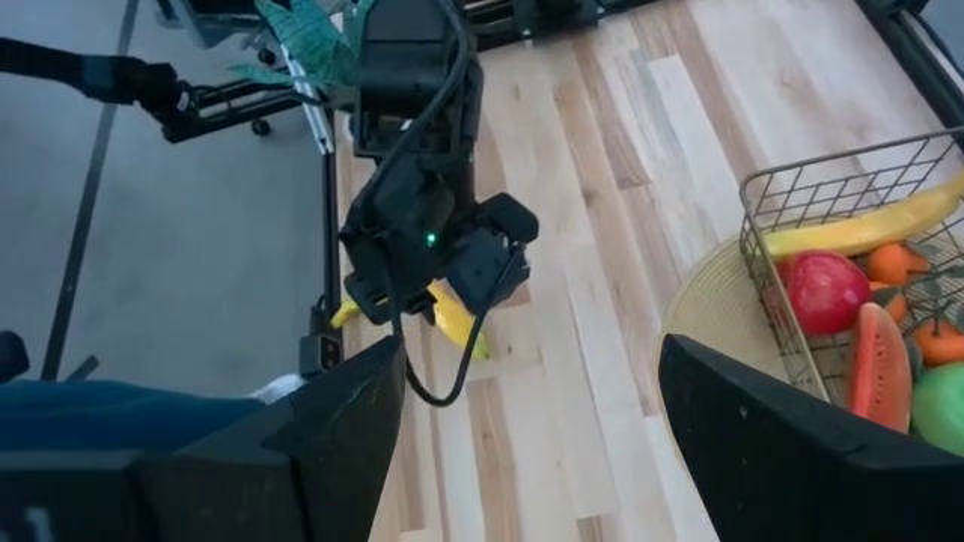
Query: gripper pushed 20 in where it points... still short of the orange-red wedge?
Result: No
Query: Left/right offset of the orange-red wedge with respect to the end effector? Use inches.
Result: right by 12.4
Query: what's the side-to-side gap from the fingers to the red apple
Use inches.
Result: right by 11.7
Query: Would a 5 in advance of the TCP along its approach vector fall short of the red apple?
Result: Yes
